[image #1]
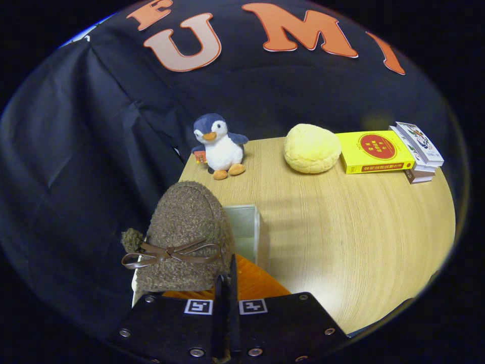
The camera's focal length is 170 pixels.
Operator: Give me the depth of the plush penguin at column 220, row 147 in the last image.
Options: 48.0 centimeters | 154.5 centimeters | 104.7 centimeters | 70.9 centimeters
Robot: 48.0 centimeters
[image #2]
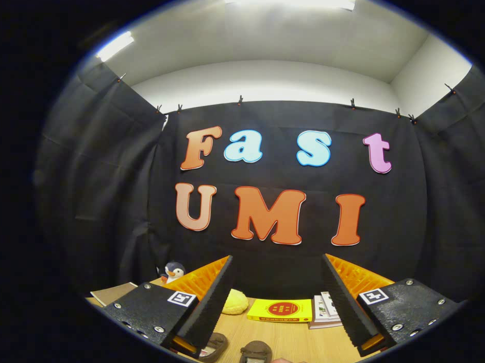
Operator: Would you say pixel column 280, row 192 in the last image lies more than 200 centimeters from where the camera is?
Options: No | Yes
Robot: No
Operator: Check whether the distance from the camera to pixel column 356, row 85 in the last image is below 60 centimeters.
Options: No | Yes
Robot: No
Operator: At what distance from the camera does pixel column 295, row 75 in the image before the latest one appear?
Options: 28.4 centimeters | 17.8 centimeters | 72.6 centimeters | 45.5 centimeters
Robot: 45.5 centimeters
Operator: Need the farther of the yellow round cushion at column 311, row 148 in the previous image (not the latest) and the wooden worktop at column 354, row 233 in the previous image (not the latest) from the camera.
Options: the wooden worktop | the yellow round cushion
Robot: the yellow round cushion
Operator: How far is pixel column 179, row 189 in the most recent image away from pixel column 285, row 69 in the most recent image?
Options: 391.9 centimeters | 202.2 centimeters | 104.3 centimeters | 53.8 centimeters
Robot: 202.2 centimeters
